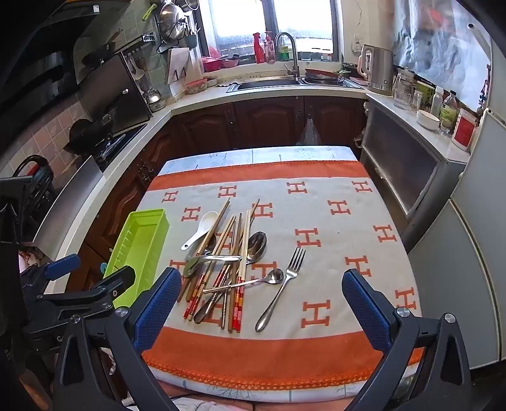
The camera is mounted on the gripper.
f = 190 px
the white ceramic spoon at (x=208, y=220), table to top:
2.1 cm
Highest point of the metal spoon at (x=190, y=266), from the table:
2.6 cm
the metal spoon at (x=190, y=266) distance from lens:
34.2 cm
